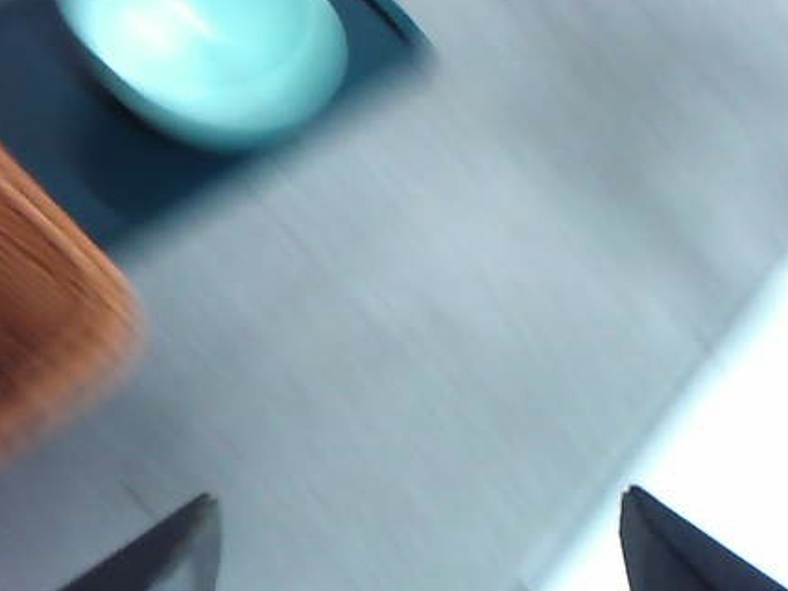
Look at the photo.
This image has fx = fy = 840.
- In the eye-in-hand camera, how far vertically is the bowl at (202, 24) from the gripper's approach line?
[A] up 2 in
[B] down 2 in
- A
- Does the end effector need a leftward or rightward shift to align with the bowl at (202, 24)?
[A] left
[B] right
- A
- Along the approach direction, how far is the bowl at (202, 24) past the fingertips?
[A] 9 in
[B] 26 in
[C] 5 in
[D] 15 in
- D
